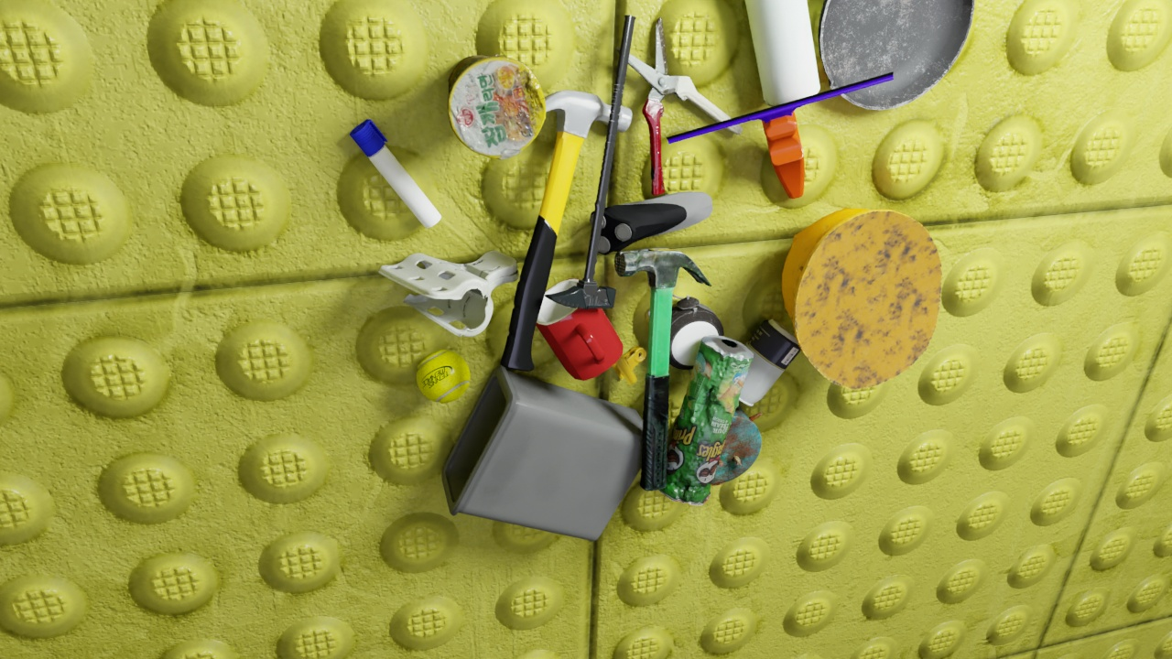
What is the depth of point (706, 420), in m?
1.07
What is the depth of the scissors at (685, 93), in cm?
97.9
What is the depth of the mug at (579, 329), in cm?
103.7
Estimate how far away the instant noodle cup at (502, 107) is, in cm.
87.4
